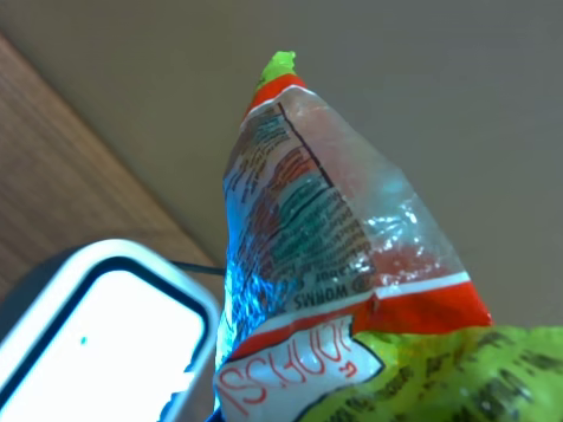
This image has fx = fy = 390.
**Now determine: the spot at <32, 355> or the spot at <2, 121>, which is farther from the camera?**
The spot at <2, 121>.

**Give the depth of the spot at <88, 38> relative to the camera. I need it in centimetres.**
22.3 cm.

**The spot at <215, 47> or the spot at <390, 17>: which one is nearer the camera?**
The spot at <390, 17>.

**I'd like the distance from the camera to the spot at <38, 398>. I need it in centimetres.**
15.8 cm.

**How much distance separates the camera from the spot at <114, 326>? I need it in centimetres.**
17.8 cm.

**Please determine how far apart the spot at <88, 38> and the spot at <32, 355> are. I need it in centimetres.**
17.0 cm.

